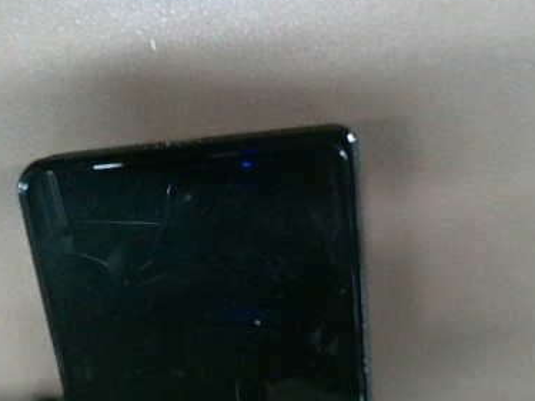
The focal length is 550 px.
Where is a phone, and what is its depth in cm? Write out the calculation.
Location: (196, 261)
Edges: (57, 357), (365, 342)
Apparent span = √((365 - 57)² + (357 - 342)²) = 308 px
True span ≈ 6.9 cm
Depth = focal length · true span / apparent span = 550 · 6.9 / 308 = 12.3 cm
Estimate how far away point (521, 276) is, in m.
0.128
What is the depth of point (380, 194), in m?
0.122
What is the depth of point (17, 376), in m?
0.136
